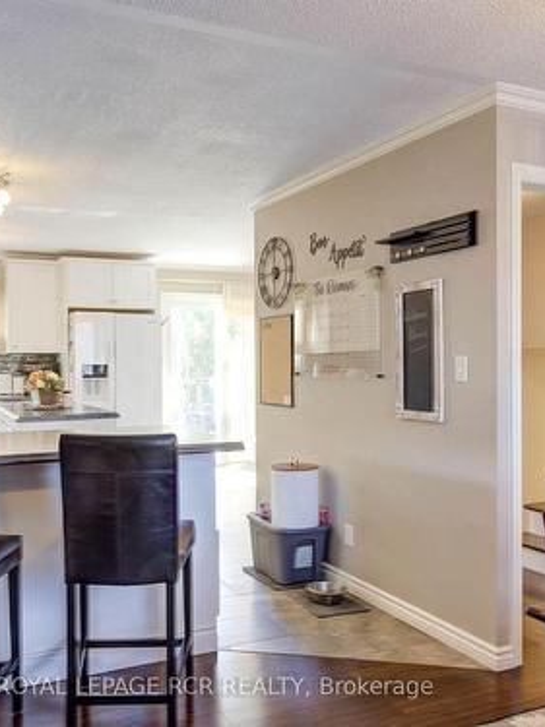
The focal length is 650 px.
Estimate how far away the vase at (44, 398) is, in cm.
507.8
